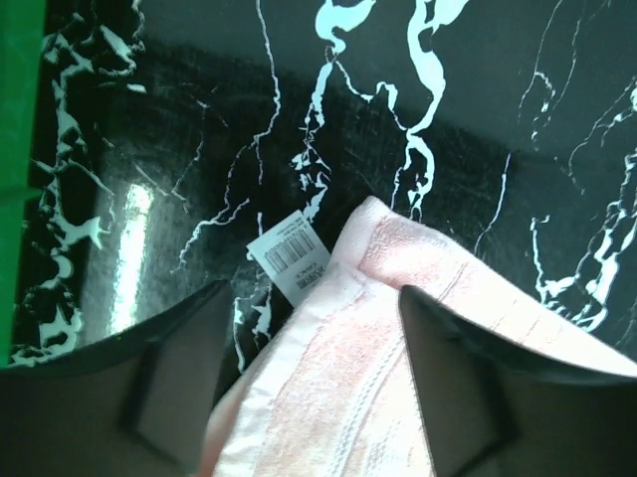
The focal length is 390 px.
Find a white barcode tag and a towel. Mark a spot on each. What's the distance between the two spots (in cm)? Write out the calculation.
White barcode tag: pixel (291, 252), depth ≈ 18.5 cm
Towel: pixel (323, 404), depth ≈ 20.1 cm
Offset in the image plane ≈ 8.1 cm
Depth offset = 20.1 − 18.5 = 1.6 cm
Distance = √(offset in the image plane² + depth offset²) = √(8.1² + 1.6²) = 8.3 cm
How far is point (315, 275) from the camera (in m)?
0.19
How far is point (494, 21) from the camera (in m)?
0.17
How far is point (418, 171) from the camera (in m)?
0.18
